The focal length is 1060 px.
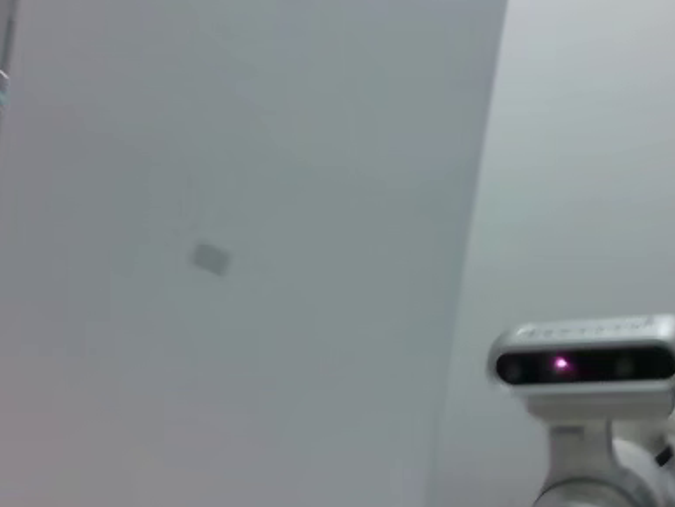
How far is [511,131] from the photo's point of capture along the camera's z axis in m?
2.183

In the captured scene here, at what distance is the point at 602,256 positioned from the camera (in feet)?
7.219

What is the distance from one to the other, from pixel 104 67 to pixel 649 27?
1.489 meters

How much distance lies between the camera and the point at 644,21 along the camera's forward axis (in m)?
2.081

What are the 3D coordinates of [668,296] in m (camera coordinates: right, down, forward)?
(0.652, 0.084, 2.175)

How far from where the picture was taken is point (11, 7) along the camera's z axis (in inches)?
33.85

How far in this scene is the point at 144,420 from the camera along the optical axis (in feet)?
2.787

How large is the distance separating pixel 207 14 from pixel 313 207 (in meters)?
0.176

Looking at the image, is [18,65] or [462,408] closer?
[18,65]

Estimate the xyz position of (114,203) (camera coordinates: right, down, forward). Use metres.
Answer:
(-0.179, -0.040, 0.847)

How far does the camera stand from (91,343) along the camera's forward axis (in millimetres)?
851

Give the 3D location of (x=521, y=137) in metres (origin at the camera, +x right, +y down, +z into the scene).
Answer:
(0.371, -0.236, 2.177)

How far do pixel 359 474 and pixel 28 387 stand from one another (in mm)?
274

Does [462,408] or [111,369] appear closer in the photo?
[111,369]

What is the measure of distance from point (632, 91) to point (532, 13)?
0.245 meters

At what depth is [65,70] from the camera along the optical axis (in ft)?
2.781

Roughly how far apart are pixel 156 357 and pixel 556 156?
148.3 cm

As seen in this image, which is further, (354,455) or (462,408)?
(462,408)

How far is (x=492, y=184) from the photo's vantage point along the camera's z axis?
2.298 metres

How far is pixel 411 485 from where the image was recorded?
0.837 meters

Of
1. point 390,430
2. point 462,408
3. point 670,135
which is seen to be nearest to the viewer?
point 390,430

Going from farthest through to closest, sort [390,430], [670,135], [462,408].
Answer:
[462,408] → [670,135] → [390,430]

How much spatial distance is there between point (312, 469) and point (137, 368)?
0.160 m
